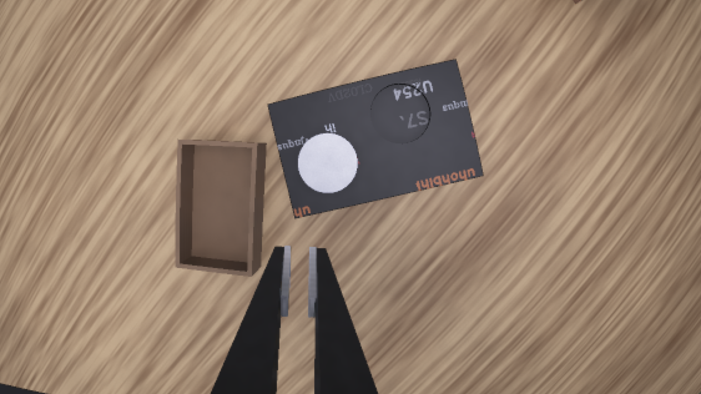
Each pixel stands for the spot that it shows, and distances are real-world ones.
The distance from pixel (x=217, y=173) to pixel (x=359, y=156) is 8.0 cm.
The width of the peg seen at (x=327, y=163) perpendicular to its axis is 3.0 cm.
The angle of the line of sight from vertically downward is 7°.
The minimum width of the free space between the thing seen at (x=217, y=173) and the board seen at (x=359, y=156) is 0.7 cm.
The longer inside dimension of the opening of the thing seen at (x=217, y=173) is 6.5 cm.
